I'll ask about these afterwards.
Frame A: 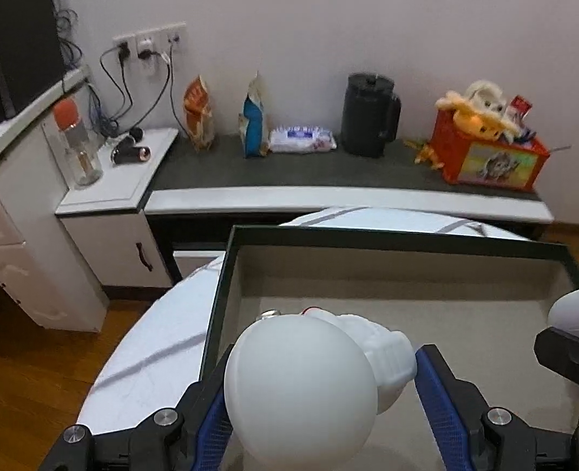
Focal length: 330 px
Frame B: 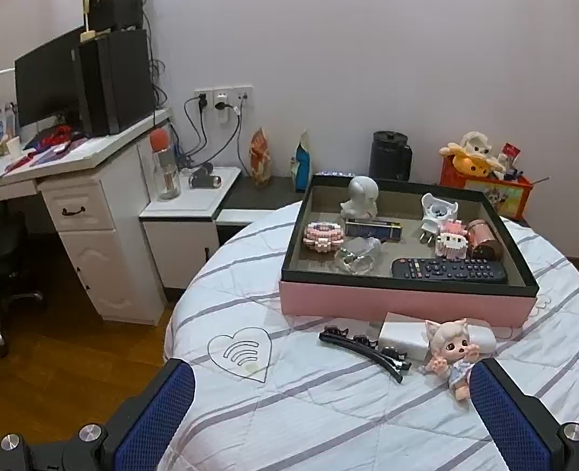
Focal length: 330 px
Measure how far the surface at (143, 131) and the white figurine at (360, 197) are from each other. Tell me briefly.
Close to 985 mm.
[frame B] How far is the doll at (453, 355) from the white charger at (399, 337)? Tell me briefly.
Around 56 mm.
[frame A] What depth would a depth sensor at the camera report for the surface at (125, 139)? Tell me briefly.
Maybe 931 mm.
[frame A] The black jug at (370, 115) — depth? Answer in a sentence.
I'd estimate 857 mm.
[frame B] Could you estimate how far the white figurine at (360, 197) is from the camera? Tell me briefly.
Maybe 468 mm.
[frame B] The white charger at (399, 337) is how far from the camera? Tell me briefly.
Estimated at 298 mm.
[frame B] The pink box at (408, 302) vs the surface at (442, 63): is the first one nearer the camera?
Yes
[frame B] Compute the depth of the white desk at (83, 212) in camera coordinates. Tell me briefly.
Close to 966 mm.
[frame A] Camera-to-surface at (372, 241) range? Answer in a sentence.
It's about 231 mm away.
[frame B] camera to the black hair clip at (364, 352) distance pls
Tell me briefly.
300 mm or so.
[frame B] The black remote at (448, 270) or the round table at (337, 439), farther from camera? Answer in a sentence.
The black remote is the more distant one.
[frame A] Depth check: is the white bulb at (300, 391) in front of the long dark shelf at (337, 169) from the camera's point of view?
Yes
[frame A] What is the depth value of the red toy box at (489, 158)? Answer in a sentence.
It's roughly 814 mm from the lens.
